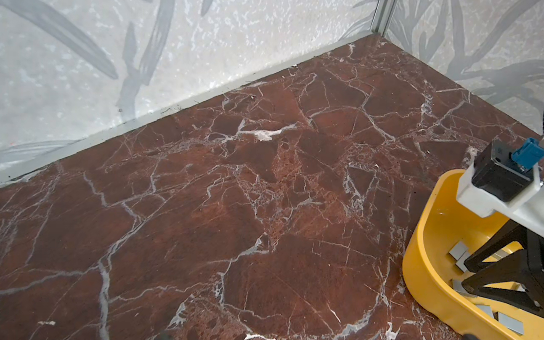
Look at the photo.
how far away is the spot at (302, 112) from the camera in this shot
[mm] About 450 millimetres.
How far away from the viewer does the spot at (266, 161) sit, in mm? About 379 millimetres.
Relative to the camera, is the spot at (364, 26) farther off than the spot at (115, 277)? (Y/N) Y.
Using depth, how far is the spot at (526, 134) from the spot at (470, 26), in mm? About 248 millimetres.
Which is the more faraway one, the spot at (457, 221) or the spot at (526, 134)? The spot at (526, 134).
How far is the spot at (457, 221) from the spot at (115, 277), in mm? About 382 millimetres.
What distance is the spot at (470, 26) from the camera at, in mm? About 566 millimetres.
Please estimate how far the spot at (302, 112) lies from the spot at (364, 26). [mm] About 390 millimetres.
